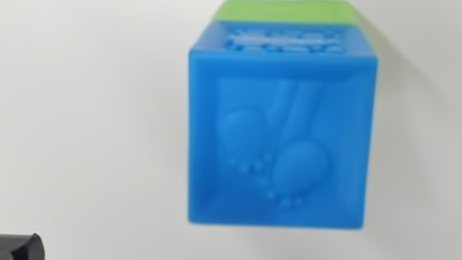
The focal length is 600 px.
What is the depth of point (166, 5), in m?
0.26
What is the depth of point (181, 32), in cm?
26.8
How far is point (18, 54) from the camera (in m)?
0.27
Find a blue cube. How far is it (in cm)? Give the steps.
Pixel: (281, 70)
Endpoints: (189, 114), (371, 114)
Size in pixels = 371 − 189 = 182 px
Physical size ≈ 5.2 cm
Distance = focal length × physical size / size in pixels = 600 × 5.2 / 182 = 17.1 cm
